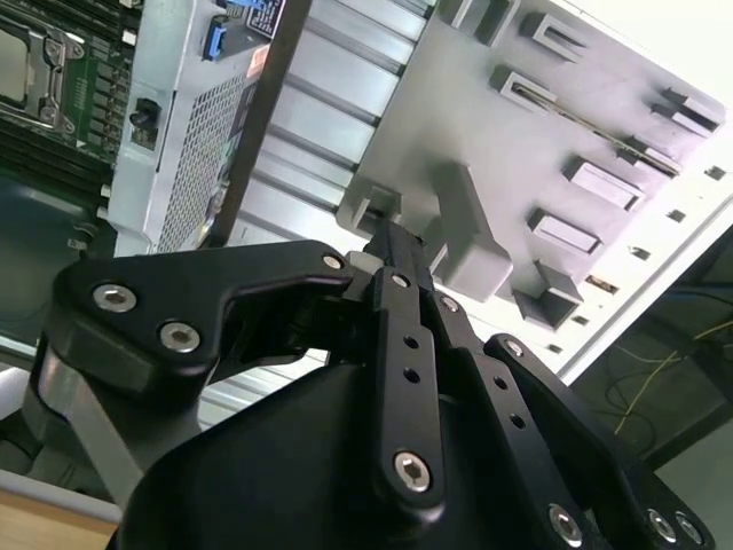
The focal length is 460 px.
- viewer distance to pixel 346,518: 6.2 centimeters.
- pixel 423,132 camera depth: 33.4 centimeters.
- distance camera to pixel 378,364: 8.5 centimeters.
- pixel 565,130 camera range: 32.6 centimeters.
- pixel 611,334 z distance from camera: 42.8 centimeters.
- range to pixel 630,175: 34.0 centimeters.
- pixel 625,368 z distance from camera: 150.6 centimeters.
